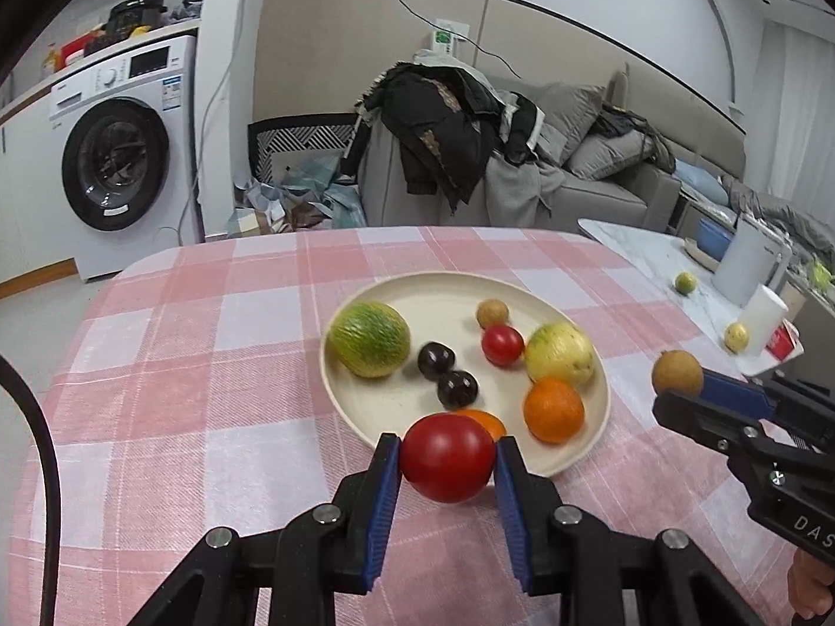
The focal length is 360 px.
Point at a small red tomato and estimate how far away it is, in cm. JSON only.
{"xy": [502, 346], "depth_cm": 24.7}
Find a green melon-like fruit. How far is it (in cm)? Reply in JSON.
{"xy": [370, 338], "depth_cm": 20.7}
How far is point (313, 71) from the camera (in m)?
1.143
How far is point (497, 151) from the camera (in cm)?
103.5
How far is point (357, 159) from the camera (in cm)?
122.3
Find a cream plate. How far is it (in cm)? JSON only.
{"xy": [392, 290], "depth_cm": 28.1}
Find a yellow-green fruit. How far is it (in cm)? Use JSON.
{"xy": [558, 352], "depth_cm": 22.0}
